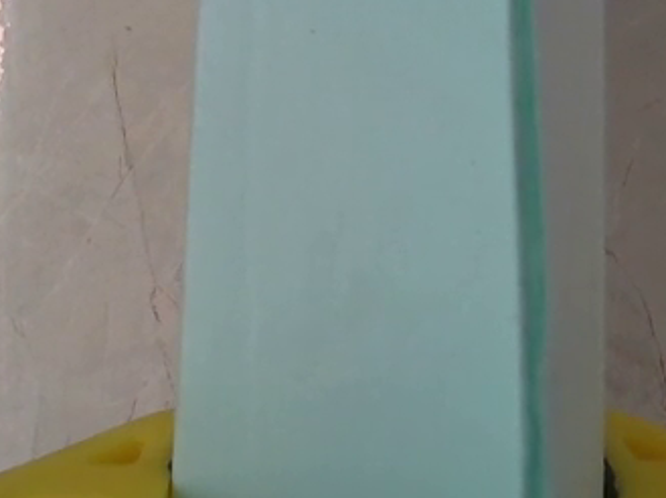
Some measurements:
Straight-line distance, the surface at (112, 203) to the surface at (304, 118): 117 millimeters.
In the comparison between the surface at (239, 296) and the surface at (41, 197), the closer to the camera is the surface at (239, 296).
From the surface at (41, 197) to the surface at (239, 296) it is 122 millimeters.
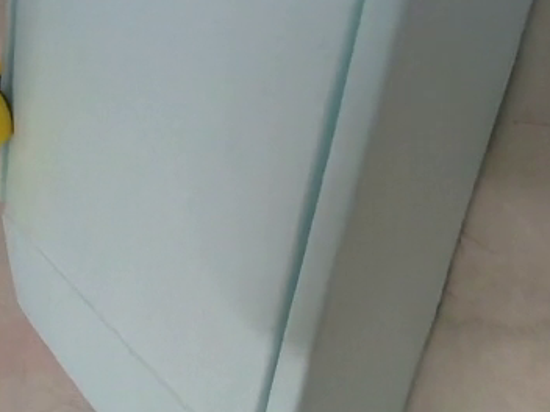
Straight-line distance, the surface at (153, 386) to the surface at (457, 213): 77 millimeters.
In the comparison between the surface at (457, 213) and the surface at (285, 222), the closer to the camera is the surface at (285, 222).
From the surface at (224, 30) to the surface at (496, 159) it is 58 millimeters.
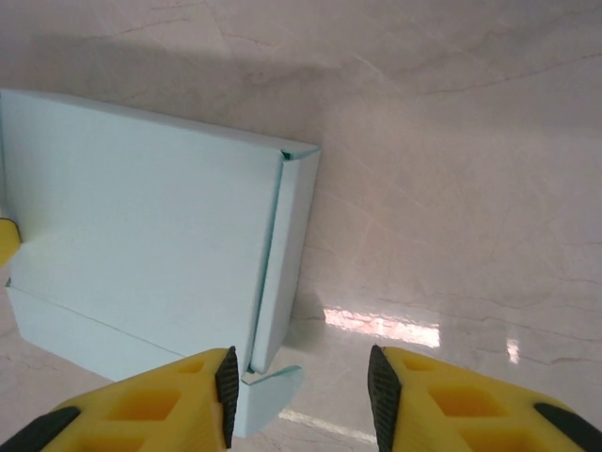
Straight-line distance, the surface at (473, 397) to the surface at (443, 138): 115 millimeters.
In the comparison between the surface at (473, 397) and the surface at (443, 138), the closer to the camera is the surface at (473, 397).
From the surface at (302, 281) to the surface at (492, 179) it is 101 millimeters.
